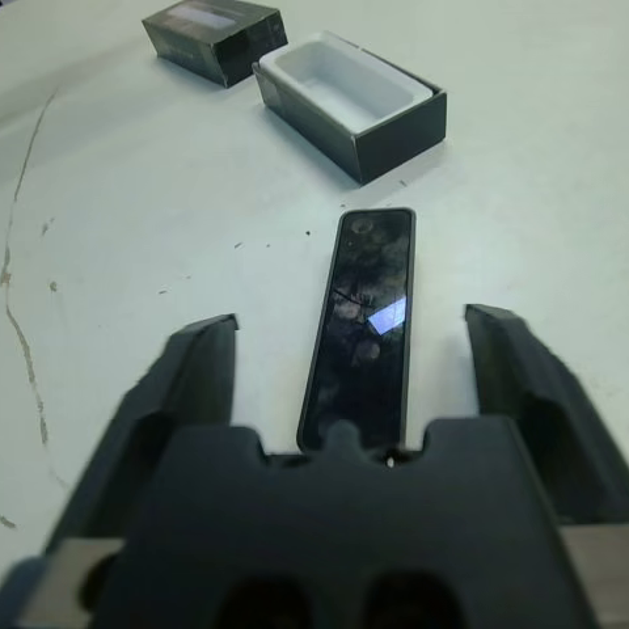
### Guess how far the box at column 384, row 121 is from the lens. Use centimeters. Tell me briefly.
The z-distance from the camera to the box at column 384, row 121 is 16.0 cm.

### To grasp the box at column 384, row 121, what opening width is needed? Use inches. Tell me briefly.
The box at column 384, row 121 measures 2.0 in across.

